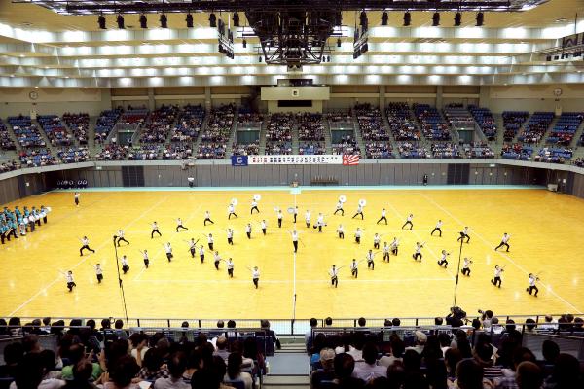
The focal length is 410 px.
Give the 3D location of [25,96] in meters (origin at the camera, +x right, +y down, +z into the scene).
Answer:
(-29.72, -10.92, 45.97)

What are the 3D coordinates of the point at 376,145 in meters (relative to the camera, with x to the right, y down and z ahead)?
(9.01, -5.26, 44.06)

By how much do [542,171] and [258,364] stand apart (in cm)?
4358

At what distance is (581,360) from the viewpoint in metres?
7.86

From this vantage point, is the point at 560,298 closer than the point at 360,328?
No

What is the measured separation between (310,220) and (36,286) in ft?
53.7

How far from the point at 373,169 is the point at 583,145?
1986 cm

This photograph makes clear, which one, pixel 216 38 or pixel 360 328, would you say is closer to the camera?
pixel 360 328

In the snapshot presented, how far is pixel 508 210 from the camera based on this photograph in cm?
3141

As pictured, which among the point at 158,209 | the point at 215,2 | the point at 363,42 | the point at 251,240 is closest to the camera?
the point at 215,2

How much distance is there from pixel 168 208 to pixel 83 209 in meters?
6.86

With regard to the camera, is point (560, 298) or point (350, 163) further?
point (350, 163)

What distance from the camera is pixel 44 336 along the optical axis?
8.76 meters

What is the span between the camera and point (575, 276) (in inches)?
739

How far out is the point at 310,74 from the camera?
1703 inches

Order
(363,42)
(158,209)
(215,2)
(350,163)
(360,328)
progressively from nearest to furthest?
(360,328), (215,2), (363,42), (158,209), (350,163)

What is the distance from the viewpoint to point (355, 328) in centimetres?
1009

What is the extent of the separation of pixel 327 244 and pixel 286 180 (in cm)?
1952

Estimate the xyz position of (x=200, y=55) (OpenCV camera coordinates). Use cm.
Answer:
(-727, -1109, 3291)

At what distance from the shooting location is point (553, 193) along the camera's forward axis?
38.5 m

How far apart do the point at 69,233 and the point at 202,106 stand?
27467 mm

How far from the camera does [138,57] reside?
32938mm

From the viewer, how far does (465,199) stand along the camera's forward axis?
35.6m
